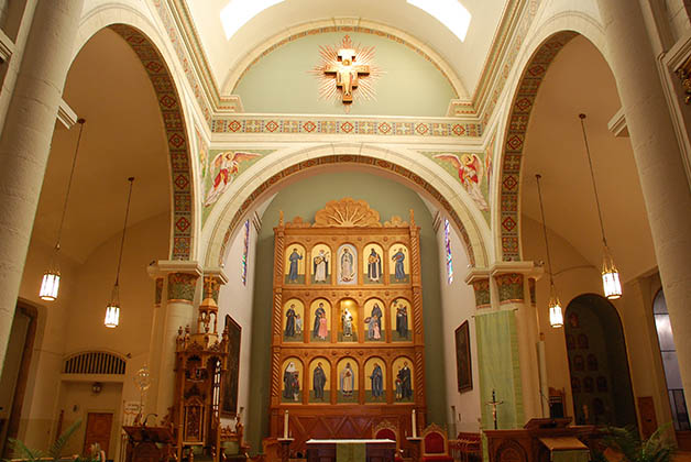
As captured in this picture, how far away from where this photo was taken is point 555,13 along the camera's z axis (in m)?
7.64

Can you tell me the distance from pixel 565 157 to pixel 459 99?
233 centimetres

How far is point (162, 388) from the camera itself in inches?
367

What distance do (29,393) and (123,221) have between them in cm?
395

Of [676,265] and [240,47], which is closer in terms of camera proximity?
[676,265]

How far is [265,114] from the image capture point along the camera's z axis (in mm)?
11578

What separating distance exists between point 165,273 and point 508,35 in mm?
6767

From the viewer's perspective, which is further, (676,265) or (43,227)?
(43,227)

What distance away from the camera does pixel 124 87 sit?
9523 millimetres

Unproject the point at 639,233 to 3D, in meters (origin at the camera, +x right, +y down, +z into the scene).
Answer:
(5.62, 0.05, 11.46)

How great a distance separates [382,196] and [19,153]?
14.8m

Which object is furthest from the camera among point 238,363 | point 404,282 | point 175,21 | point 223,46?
point 404,282

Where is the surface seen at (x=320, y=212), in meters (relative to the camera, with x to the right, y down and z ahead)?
(-0.75, -0.55, 18.11)

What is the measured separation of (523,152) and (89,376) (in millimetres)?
9712

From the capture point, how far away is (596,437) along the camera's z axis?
7.70 metres

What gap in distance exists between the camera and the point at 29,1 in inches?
185

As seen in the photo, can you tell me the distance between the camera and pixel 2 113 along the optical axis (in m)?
4.37

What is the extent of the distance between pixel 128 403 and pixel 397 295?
7967 mm

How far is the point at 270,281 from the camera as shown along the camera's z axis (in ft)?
58.6

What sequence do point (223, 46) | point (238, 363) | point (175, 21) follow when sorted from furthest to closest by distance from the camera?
point (238, 363)
point (223, 46)
point (175, 21)

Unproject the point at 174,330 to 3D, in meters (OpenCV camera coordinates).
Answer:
(-2.74, 1.60, 9.62)

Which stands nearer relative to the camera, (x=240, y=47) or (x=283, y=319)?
(x=240, y=47)

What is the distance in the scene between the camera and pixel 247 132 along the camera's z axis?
37.6 feet
